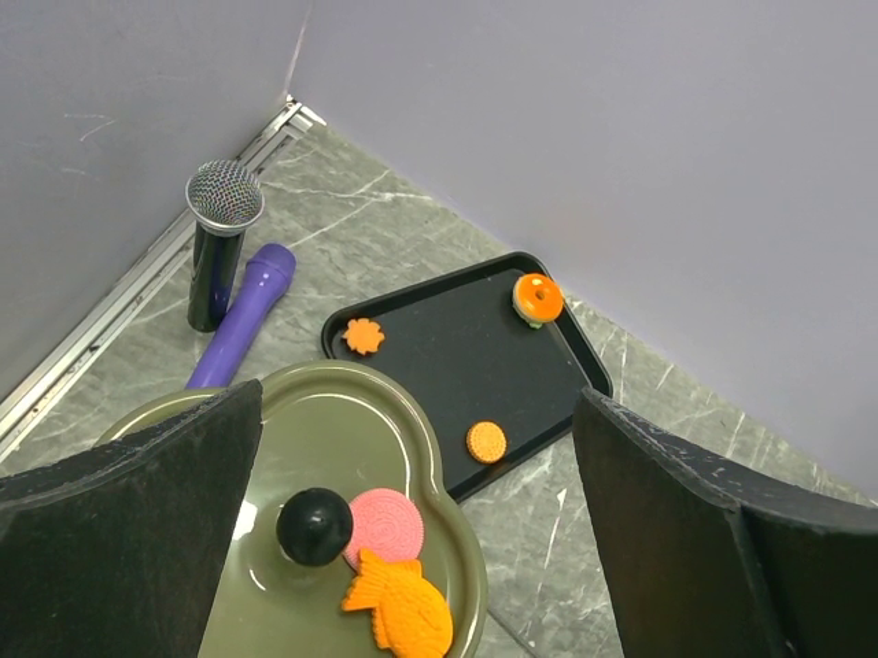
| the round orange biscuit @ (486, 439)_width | 4.9cm |
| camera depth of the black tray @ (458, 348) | 66.0cm |
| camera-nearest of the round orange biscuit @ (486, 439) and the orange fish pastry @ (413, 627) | The orange fish pastry |
